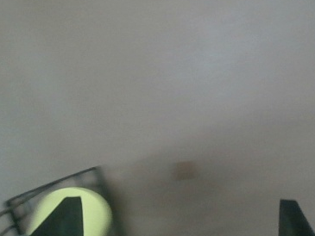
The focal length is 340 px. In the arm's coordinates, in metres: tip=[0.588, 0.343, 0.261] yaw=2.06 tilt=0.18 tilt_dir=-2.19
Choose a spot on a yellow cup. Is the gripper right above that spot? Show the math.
Yellow cup: pixel (92, 222)
Going straight down, the gripper lands at: (213, 140)
Gap right in the picture ≈ -0.120 m
Gap up in the picture ≈ -0.073 m
Picture right, in the arm's axes = (cos(yaw), sin(yaw)) = (cos(2.06), sin(2.06)) = (-0.470, 0.883)
Picture up, in the arm's axes = (-sin(yaw), cos(yaw)) = (-0.883, -0.470)
Move = gap right · picture right + gap up · picture up = -0.120 · (-0.470, 0.883) + (-0.073) · (-0.883, -0.470) = (0.121, -0.072) m
Target = tip + move = (0.588, 0.343) + (0.121, -0.072) = (0.709, 0.271) m
Distance to move = √(0.121² + (-0.072)²) = 0.141 m
Lined up (within 0.02 m)? 0.141 ≥ 0.02, so no
